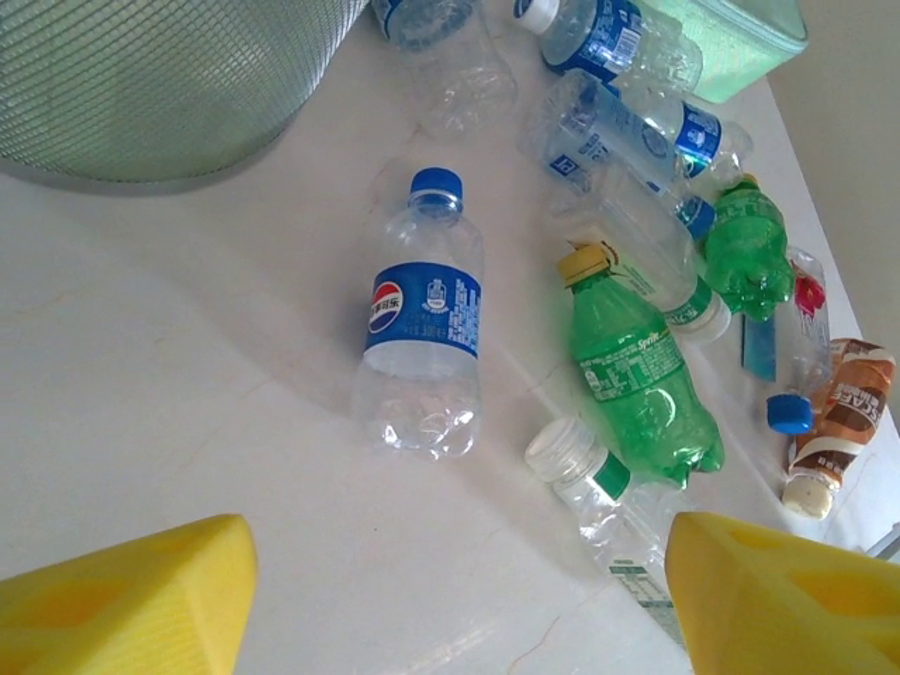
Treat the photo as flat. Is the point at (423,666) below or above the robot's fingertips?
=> Below.
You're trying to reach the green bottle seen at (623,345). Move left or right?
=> Right.
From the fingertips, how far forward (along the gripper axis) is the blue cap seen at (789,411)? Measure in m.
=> About 0.294 m.
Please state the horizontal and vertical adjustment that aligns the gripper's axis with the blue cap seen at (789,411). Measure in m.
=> Right 0.261 m, down 0.166 m.
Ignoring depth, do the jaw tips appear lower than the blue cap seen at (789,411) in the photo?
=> Yes.
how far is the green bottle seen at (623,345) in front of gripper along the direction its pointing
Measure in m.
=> About 0.226 m.
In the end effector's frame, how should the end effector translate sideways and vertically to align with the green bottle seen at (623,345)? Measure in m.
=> Right 0.100 m, down 0.075 m.
